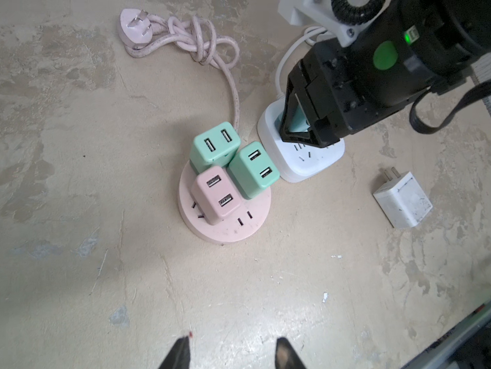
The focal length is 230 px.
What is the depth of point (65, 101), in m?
0.24
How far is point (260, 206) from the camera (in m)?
0.24
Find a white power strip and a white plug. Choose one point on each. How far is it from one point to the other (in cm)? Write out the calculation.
White power strip: pixel (301, 161), depth ~ 27.2 cm
White plug: pixel (135, 26), depth ~ 25.6 cm
Difference across the image ~ 23.8 cm
Depth difference = 27.2 - 25.6 = 1.6 cm
Total distance = sqrt(difference across the image**2 + depth difference**2) = sqrt(23.8**2 + 1.6**2) = 23.9 cm
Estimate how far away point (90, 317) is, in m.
0.21
